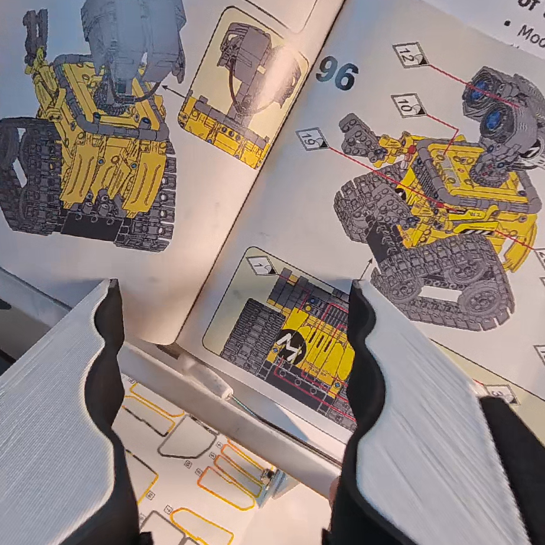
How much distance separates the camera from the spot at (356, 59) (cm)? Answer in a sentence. Relative to the camera, the spot at (356, 59) sits at a depth of 15.3 cm.
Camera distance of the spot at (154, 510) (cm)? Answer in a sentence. The z-distance from the camera to the spot at (154, 510) is 26.3 cm.
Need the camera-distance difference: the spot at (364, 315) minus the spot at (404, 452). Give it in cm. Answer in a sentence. Measured from the camera, the spot at (364, 315) sits behind the spot at (404, 452) by 4.6 cm.
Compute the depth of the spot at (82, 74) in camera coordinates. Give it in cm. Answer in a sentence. The photo places the spot at (82, 74) at a depth of 15.1 cm.
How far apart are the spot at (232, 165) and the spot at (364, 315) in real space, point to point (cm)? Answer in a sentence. As the crow flies, the spot at (232, 165) to the spot at (364, 315) is 6.5 cm.
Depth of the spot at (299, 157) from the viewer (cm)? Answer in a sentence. The distance from the camera to the spot at (299, 157) comes out to 15.6 cm.
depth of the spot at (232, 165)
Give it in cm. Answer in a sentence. The distance from the camera to the spot at (232, 165) is 15.4 cm.
